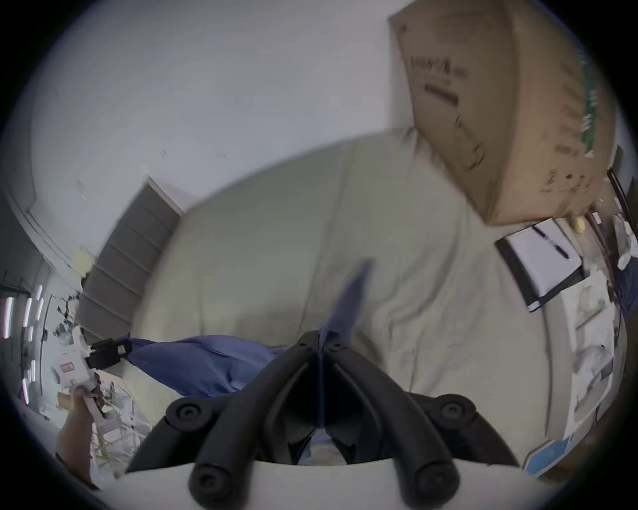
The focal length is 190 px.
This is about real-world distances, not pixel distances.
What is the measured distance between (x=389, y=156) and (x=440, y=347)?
0.583 metres

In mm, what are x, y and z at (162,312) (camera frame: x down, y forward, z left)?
(235, 580, 643)

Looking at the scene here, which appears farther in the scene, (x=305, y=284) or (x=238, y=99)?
(x=238, y=99)

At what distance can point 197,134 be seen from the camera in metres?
0.696

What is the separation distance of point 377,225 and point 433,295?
0.198 metres

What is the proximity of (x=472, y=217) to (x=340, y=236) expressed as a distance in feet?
1.049

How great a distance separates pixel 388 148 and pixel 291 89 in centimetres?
45.3

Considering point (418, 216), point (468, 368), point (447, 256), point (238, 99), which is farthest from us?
point (238, 99)

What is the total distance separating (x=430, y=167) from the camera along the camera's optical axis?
0.464 meters

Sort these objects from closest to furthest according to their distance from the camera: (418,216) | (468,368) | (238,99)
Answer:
(468,368) < (418,216) < (238,99)

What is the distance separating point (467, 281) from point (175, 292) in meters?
0.910

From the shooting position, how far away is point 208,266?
591 millimetres

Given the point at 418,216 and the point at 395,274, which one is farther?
the point at 418,216

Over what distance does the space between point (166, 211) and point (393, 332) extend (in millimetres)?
1416

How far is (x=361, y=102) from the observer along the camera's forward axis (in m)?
0.591

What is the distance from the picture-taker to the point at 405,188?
45.1 centimetres

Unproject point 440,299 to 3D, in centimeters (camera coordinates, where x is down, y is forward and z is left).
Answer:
(7.7, 28.1, -21.2)

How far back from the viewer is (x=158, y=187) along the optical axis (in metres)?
0.925

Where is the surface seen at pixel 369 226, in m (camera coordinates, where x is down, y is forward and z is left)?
(-0.067, 0.425, -0.116)

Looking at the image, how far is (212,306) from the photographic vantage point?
0.475 m

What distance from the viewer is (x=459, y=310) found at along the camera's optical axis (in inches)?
10.09

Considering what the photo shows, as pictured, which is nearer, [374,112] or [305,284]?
[305,284]

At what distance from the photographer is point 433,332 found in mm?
257
